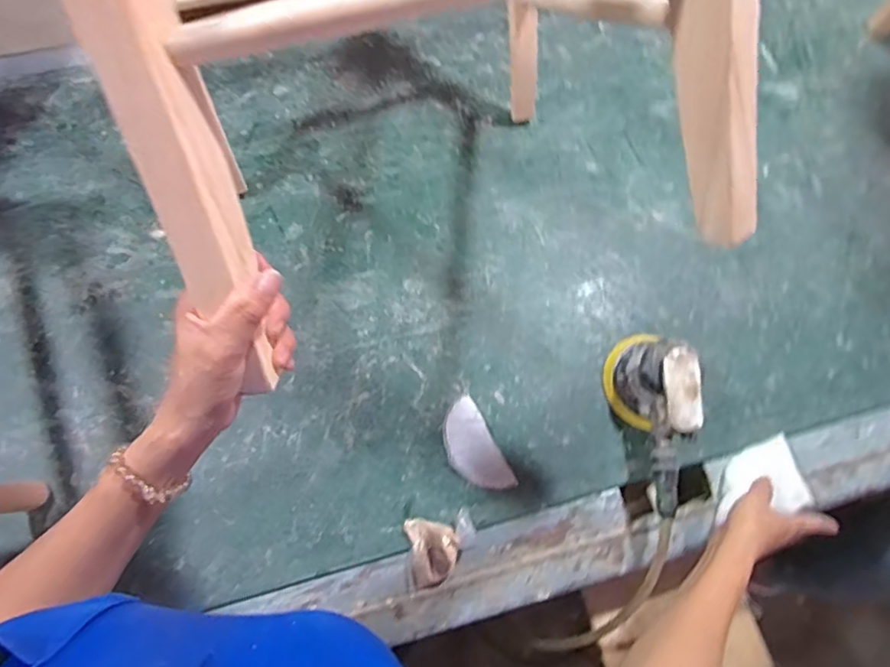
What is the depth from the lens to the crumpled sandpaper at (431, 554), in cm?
63.0
